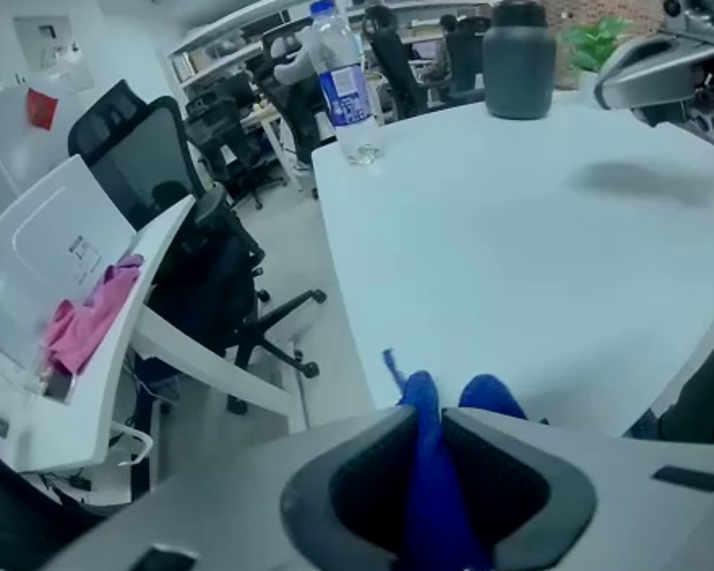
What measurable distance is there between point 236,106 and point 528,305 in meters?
2.550

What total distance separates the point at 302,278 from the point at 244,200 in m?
1.777

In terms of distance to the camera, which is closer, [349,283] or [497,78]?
[349,283]

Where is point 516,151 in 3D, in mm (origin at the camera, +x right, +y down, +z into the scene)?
(210, -189, 260)

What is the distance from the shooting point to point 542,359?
11.3 cm

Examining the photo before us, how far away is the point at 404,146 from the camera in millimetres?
362

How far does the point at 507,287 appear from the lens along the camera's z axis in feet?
0.491

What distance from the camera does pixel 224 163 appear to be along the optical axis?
6.649 feet

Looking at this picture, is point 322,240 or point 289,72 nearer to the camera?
point 289,72

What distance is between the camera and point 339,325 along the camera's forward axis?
1149 mm

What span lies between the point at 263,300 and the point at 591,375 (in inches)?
59.24

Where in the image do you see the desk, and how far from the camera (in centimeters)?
[547,242], 15.8 centimeters

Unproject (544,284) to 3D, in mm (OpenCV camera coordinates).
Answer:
(130, 0, 138)

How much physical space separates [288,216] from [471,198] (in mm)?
1964

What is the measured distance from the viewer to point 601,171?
0.605ft

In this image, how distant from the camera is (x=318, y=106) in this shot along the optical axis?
4.082ft

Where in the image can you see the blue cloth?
[437, 505]

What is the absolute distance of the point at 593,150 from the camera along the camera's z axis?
0.709ft

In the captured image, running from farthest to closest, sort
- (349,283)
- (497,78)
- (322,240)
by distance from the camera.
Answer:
(322,240) → (497,78) → (349,283)
